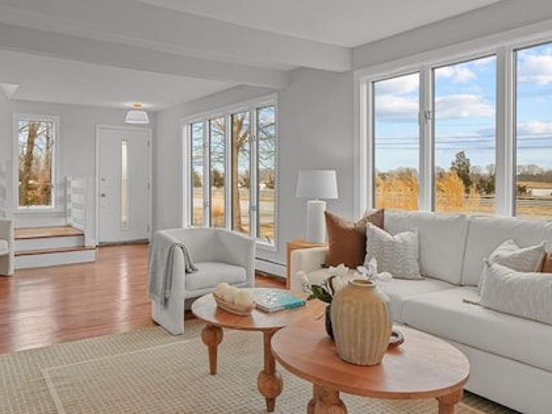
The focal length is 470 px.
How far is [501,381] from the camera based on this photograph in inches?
101

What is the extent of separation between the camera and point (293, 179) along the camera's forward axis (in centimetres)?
553

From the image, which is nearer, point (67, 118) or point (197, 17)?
point (197, 17)

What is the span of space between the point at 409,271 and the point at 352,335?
173 centimetres

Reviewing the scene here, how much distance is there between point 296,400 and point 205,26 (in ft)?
9.04

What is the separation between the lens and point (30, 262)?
5.93m

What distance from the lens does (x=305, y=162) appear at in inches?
210

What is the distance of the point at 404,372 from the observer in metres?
1.90

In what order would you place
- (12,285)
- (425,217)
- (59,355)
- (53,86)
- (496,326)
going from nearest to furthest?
(496,326), (59,355), (425,217), (12,285), (53,86)

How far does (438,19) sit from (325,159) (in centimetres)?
176

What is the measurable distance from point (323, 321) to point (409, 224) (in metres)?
1.64

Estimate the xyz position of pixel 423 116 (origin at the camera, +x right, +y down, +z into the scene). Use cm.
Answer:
(128, -80, 419)

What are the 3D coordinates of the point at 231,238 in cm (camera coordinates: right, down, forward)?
(-41, 28, 418)

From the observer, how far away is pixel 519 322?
2.51 meters

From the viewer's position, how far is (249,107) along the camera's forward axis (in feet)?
20.4

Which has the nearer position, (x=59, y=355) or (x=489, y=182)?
(x=59, y=355)

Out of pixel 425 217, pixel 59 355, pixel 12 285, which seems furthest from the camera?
pixel 12 285

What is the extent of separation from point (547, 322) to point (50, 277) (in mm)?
4988

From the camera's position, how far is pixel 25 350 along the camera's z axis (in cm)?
317

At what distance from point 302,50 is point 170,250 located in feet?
7.15

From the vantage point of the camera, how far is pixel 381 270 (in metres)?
3.60

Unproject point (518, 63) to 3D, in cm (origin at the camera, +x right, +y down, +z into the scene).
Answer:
(177, -106, 358)

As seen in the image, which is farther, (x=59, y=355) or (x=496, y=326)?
(x=59, y=355)
